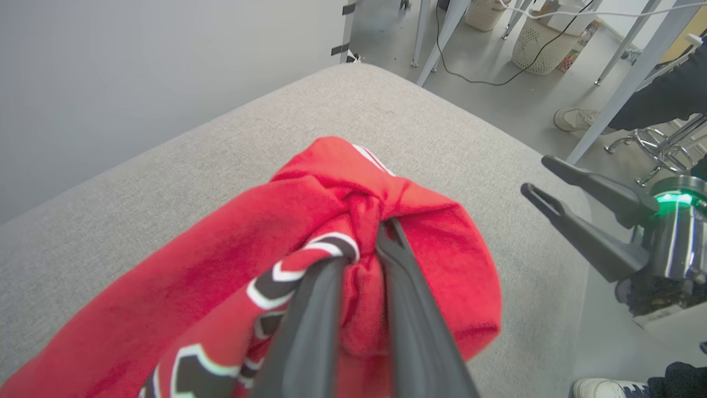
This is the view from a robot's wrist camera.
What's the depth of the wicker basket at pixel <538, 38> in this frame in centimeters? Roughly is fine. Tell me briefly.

Measured from the camera, the wicker basket at pixel <538, 38> is 150 centimetres away.

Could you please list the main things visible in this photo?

Patterned cloth, gripper fingers, table, another gripper, baskets, cable, shoes

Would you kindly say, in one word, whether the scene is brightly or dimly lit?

Brightly

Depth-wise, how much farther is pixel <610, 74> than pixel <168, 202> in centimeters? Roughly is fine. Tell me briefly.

The depth of pixel <610, 74> exceeds that of pixel <168, 202> by 144 centimetres.

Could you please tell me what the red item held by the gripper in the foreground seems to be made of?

It seems to be made of soft fabric.

